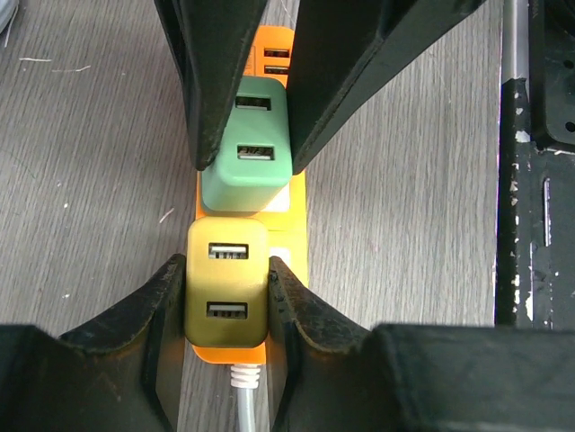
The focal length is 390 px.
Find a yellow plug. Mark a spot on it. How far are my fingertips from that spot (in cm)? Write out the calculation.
Where the fingertips would meet: at (223, 265), depth ≈ 14.9 cm
Yellow plug: at (228, 249), depth ≈ 12.0 cm
Ahead = object depth − fingertip depth = 12.0 − 14.9 = -2.9 cm
Right of the fingertips ≈ 0.2 cm
Down from the fingertips ≈ -0.8 cm
Distance = √(ahead² + right² + down²) = √((-2.9)² + 0.2² + (-0.8)²) = 3.0 cm
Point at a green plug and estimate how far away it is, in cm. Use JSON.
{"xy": [250, 173], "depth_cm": 12.5}
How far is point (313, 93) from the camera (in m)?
0.12
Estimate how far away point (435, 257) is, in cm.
20.3
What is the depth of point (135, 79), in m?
0.21
